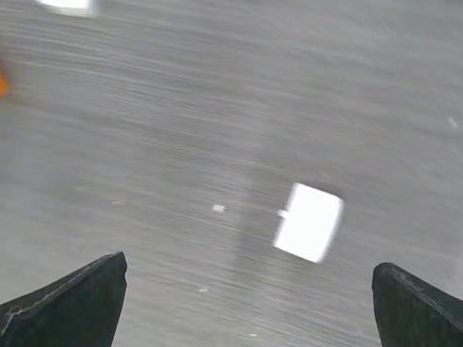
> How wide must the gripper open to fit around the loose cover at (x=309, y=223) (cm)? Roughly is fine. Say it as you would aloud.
four centimetres
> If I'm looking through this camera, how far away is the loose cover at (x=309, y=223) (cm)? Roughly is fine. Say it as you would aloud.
thirty-one centimetres
